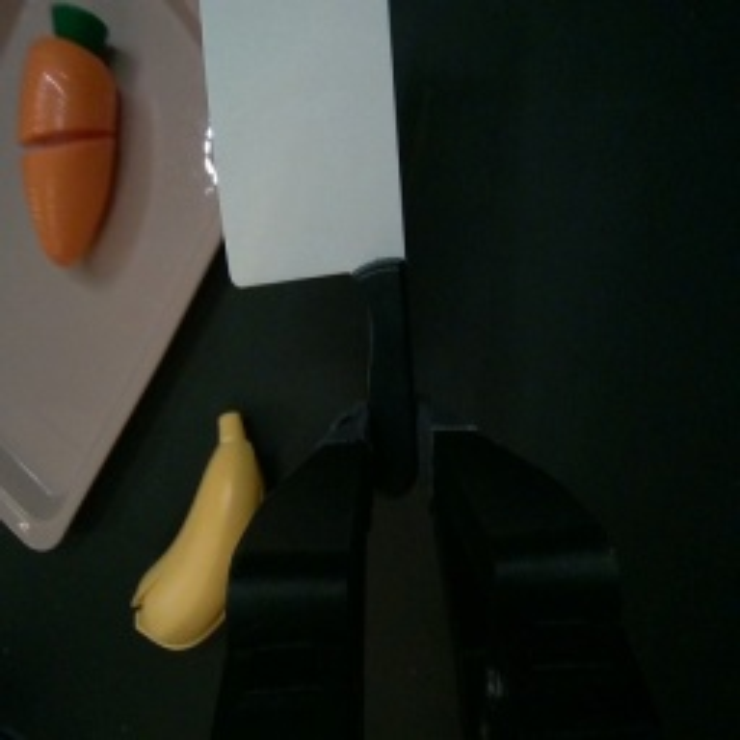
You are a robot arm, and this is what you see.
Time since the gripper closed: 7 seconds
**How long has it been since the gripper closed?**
7 seconds

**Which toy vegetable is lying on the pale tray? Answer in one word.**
Carrot

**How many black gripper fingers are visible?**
Two gripper fingers

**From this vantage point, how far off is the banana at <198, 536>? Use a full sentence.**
The banana at <198, 536> has a depth from the camera of 19.2 centimeters.

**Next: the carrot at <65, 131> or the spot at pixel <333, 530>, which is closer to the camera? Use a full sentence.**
Of the carrot at <65, 131> and the spot at pixel <333, 530>, the lower depth value goes to the spot at pixel <333, 530>.

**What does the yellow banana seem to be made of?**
It seems to be made of plastic.

